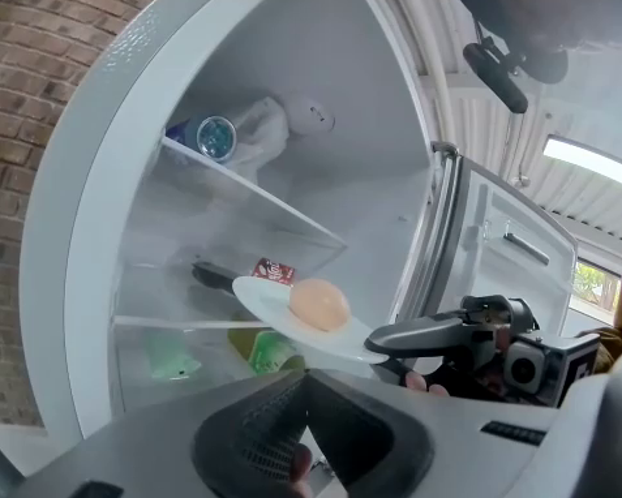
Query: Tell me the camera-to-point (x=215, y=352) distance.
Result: 48.0 cm
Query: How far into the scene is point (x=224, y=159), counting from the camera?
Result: 23.4 cm
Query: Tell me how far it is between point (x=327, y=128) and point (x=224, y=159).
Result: 24.8 cm
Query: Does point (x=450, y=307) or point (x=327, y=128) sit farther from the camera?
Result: Point (x=327, y=128)
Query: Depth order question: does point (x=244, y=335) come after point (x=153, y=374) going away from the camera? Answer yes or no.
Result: Yes
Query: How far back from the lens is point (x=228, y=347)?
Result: 49.0 cm
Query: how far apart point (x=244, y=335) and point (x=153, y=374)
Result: 23.7 cm
